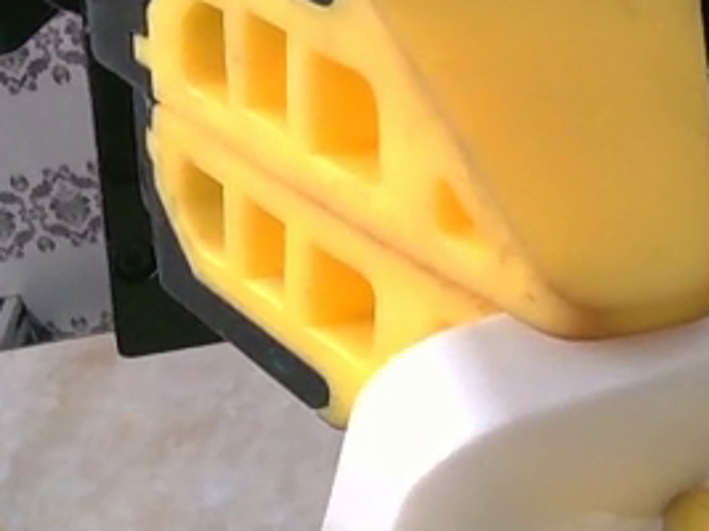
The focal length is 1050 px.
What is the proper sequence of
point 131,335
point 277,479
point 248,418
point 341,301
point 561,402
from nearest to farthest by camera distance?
1. point 561,402
2. point 341,301
3. point 131,335
4. point 277,479
5. point 248,418

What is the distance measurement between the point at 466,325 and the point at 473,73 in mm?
20

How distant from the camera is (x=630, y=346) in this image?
84 millimetres

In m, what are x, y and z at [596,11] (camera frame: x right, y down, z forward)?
(0.020, -0.021, 0.084)

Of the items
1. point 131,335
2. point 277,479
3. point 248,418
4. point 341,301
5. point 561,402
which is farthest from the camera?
point 248,418

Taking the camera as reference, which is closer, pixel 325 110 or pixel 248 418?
pixel 325 110

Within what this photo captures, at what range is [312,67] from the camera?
9.2 cm

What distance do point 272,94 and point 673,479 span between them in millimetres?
51

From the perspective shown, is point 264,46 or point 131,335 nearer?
point 264,46

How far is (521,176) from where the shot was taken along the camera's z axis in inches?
3.17

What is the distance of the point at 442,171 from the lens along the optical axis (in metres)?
0.083

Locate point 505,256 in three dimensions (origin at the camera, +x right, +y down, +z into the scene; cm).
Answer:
(1.2, -0.1, 8.1)

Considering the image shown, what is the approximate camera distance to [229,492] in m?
0.616

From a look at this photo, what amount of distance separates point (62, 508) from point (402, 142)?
23.38 inches

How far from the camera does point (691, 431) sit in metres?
0.090

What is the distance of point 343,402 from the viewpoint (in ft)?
0.342

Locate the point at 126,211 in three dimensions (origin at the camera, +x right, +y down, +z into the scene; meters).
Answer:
(-0.033, -0.008, 0.150)

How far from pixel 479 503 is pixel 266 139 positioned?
39mm

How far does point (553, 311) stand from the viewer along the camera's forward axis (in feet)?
0.265

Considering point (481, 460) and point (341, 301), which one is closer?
point (481, 460)

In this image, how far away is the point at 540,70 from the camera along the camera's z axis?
0.270 feet

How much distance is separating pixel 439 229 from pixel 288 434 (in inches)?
22.43
